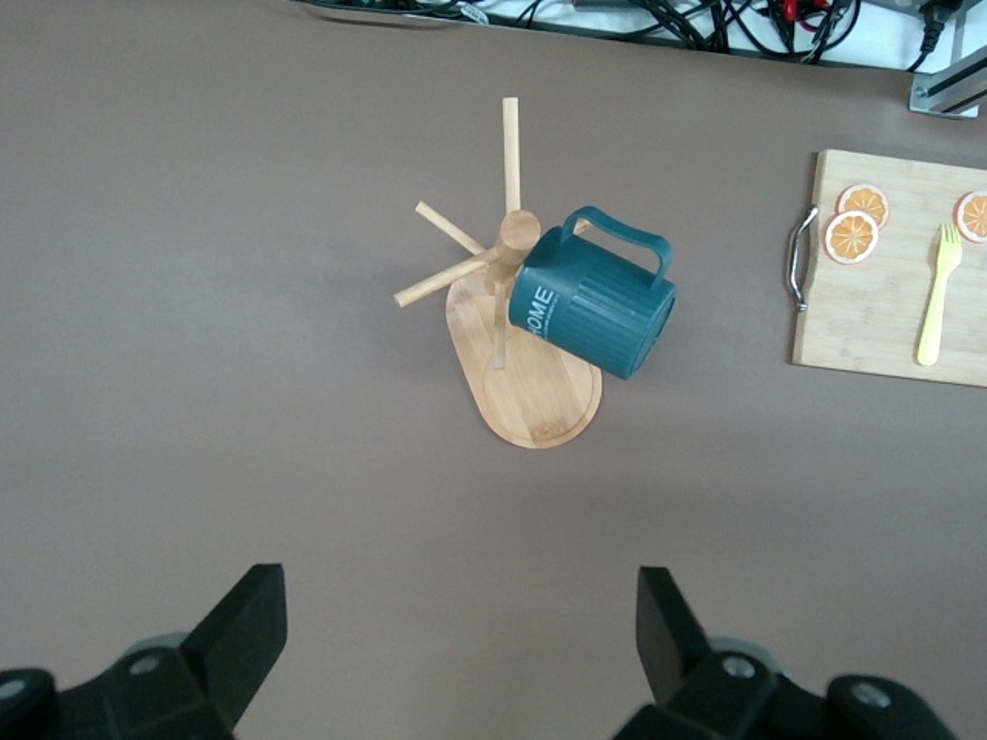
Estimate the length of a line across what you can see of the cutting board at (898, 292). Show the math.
True size ≈ 23.7 cm
Endpoints: (888, 375), (916, 163)
Size in pixels = √((916 - 888)² + (375 - 163)²) = 214 px
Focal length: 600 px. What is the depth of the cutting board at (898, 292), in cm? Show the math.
Depth = focal length × true size / size in pixels = 600 × 23.7 / 214 = 66.4 cm
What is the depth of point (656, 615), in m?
0.130
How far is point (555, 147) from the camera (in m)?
0.645
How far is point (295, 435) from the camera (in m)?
0.639
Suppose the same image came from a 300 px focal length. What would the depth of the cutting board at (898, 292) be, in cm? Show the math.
Depth = focal length × true size / size in pixels = 300 × 23.7 / 214 = 33.2 cm
